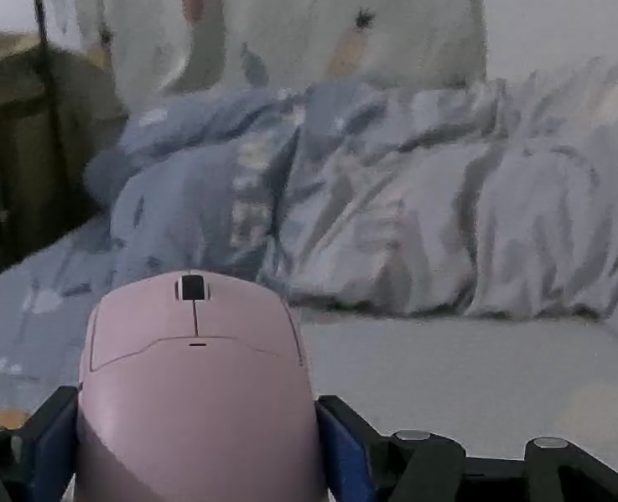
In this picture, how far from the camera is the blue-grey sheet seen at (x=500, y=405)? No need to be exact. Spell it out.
sixty-six centimetres
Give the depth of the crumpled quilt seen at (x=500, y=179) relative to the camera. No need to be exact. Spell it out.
eighty-nine centimetres
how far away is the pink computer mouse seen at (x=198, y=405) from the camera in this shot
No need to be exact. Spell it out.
eleven centimetres
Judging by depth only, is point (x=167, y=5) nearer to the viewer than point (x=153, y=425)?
no
